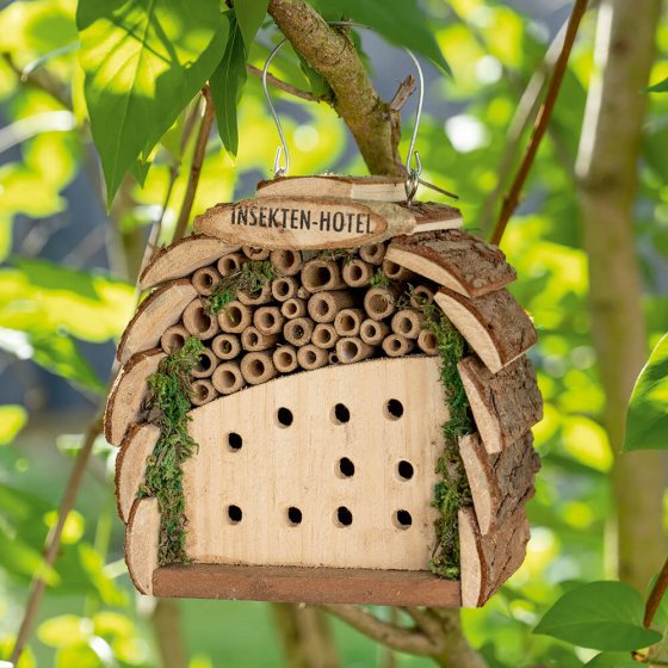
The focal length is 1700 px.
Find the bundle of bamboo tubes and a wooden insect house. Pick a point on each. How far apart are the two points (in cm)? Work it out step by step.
Bundle of bamboo tubes: at (300, 315), depth ≈ 80.1 cm
Wooden insect house: at (327, 404), depth ≈ 80.9 cm
Difference in the image plane ≈ 4.4 cm
Depth difference = 80.9 − 80.1 = 0.8 cm
Distance = √(difference in the image plane² + depth difference²) = √(4.4² + 0.8²) = 4.5 cm
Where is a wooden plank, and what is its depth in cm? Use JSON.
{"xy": [305, 586], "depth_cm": 78.9}
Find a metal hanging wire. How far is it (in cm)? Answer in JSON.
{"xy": [413, 153], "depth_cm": 81.7}
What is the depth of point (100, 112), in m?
0.663
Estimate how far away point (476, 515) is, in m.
0.766
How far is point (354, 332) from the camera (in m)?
0.791
